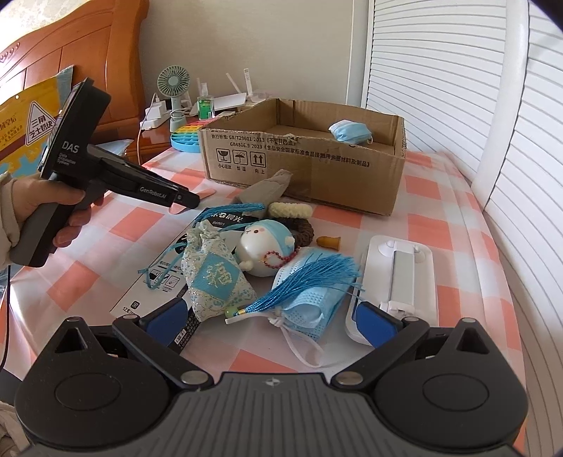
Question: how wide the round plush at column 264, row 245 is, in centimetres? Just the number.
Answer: 4.1

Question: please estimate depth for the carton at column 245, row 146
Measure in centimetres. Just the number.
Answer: 29.9

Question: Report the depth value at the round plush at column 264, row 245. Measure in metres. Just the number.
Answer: 0.200

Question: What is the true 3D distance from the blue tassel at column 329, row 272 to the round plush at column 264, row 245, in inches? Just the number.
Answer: 2.1

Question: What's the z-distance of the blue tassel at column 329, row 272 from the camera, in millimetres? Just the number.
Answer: 182

